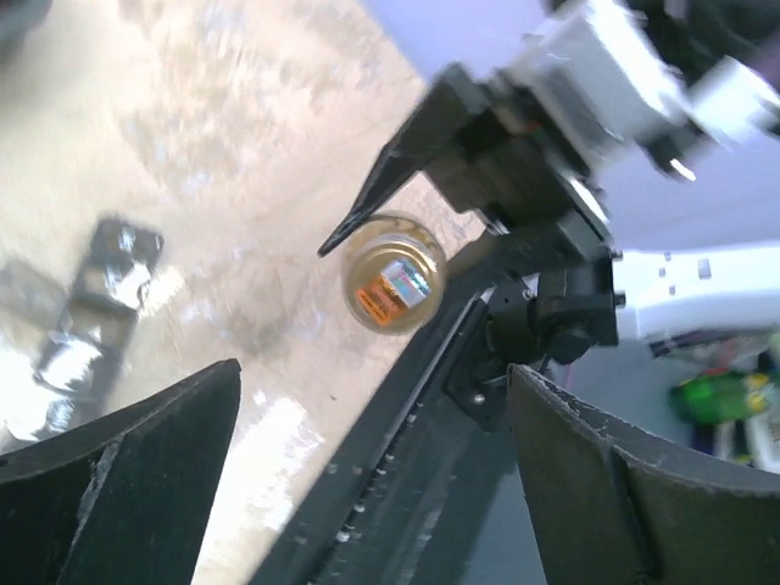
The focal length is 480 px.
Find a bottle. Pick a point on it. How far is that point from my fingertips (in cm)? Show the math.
Where the fingertips would meet: pixel (371, 375), depth: about 14.8 cm
Bottle: pixel (394, 265), depth: about 18.6 cm
Ahead = object depth - fingertip depth = 18.6 - 14.8 = 3.8 cm
Right of the fingertips: about 0.7 cm
Down from the fingertips: about -3.7 cm
Total distance = sqrt(ahead^2 + right^2 + down^2) = sqrt(3.8^2 + 0.7^2 + (-3.7)^2) = 5.3 cm
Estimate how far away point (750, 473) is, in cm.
7.0
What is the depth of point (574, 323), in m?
0.40
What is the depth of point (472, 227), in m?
0.58
